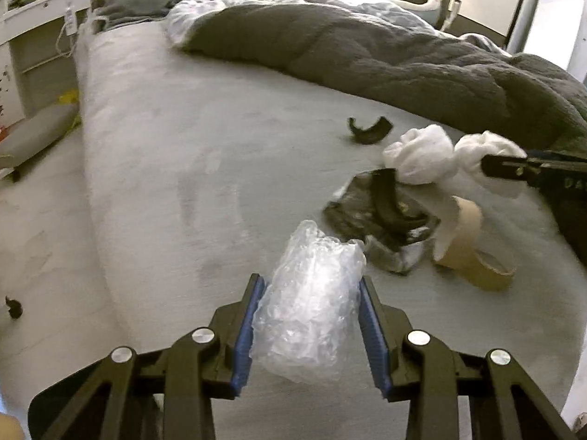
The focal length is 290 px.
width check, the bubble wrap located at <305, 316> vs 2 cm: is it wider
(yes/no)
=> Yes.
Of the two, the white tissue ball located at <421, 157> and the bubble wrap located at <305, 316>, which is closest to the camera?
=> The bubble wrap is closest.
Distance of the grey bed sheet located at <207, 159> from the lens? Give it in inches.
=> 9.2 in, roughly.
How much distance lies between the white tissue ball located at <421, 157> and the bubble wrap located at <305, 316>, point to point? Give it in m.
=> Around 0.186 m, point to point.
